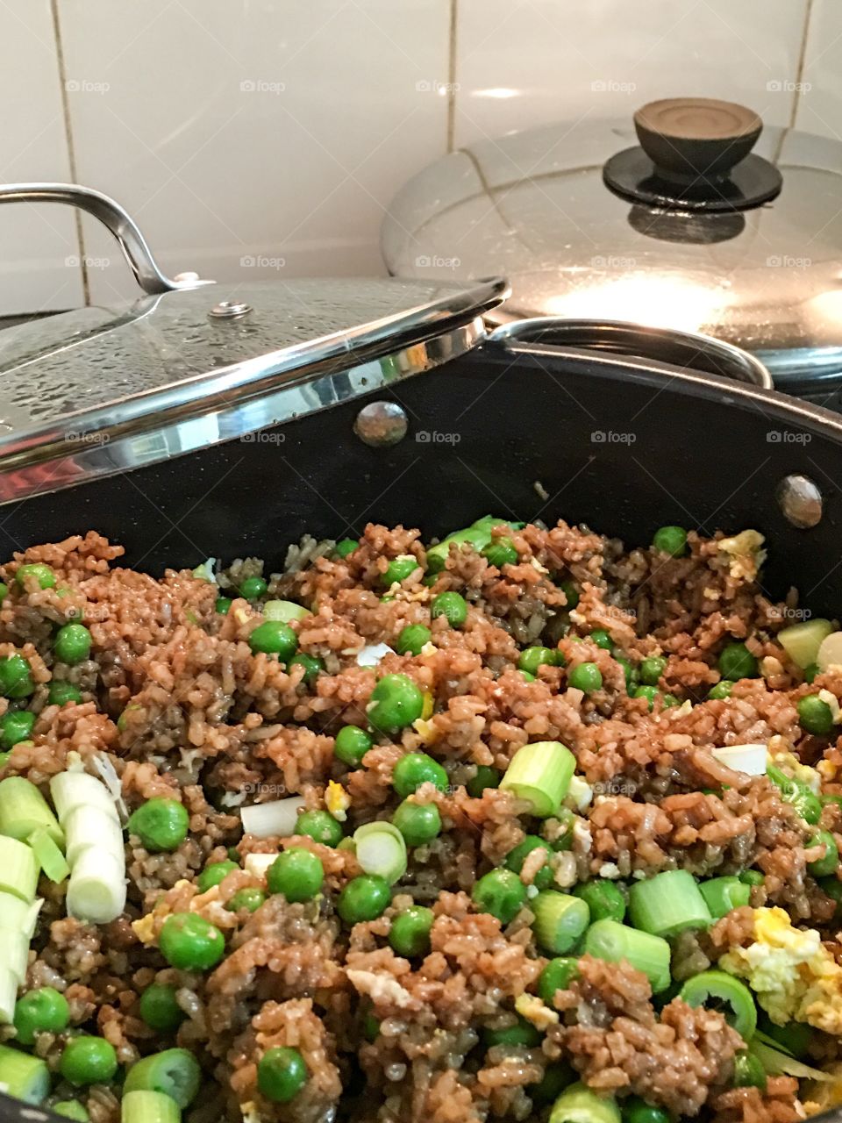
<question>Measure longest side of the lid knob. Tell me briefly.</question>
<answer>Measured end to end, the lid knob is approximately 0.047 m.</answer>
